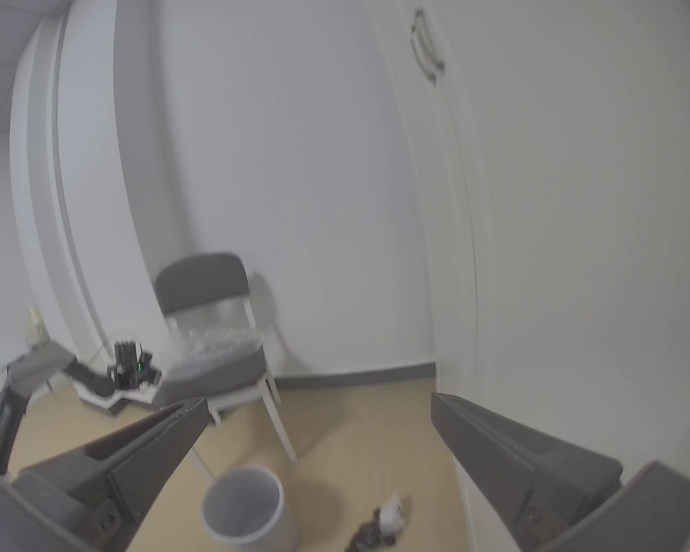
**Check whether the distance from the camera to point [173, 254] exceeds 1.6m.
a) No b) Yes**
a

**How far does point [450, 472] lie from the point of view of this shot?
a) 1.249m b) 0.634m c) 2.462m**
b

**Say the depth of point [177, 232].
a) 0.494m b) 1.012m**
b

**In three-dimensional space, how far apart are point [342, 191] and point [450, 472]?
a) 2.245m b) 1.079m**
b

